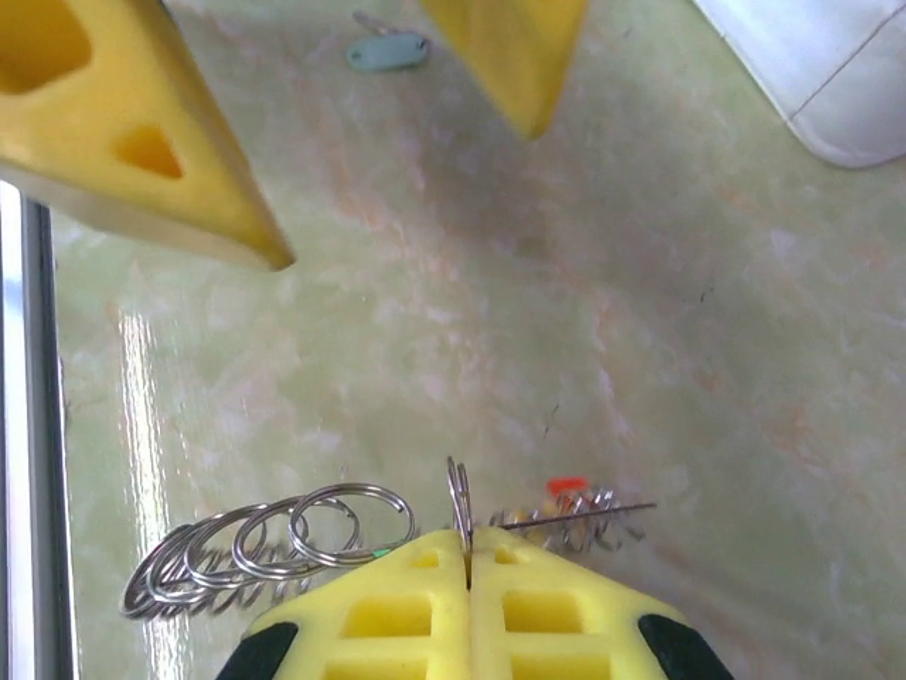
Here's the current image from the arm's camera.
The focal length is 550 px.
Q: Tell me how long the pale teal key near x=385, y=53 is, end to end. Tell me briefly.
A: Around 5.1 centimeters long.
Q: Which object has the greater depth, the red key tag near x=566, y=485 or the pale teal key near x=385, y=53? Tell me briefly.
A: The pale teal key sits farther back.
